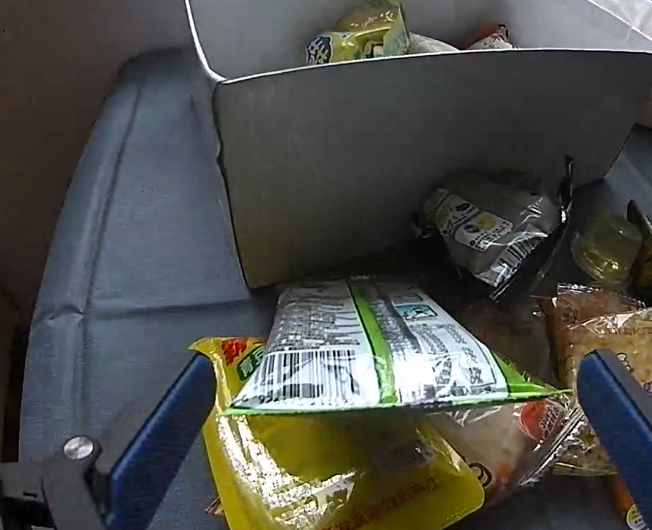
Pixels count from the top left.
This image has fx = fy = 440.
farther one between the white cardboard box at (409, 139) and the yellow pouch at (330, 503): The white cardboard box.
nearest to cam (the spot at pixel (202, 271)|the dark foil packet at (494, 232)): The dark foil packet at (494, 232).
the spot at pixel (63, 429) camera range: 7.0in.
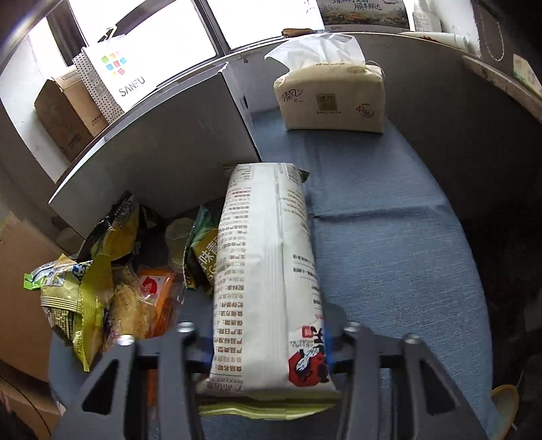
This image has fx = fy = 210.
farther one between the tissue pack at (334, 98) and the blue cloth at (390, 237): The tissue pack.
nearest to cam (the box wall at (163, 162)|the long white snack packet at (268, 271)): The long white snack packet.
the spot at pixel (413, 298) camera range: 4.2in.
